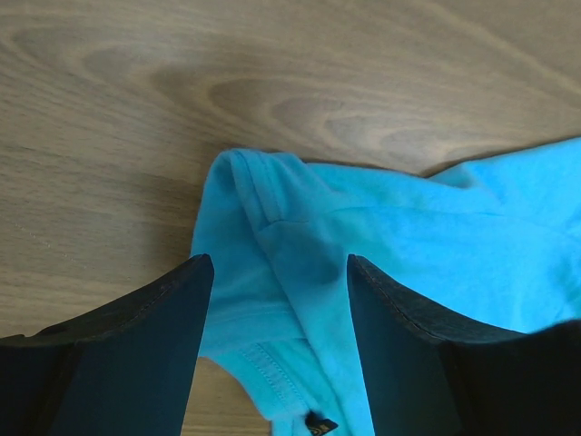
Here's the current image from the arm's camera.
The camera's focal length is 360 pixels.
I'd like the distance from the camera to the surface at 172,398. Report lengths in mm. The surface at 172,398 sits 104 mm from the camera.
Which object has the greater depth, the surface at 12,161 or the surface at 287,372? In this photo, of the surface at 12,161 and the surface at 287,372, the more distant one is the surface at 287,372.
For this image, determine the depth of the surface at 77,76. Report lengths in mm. The surface at 77,76 lies at roughly 129 mm from the camera.
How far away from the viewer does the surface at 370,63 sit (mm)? From the viewpoint of this photo, the surface at 370,63 is 149 mm away.
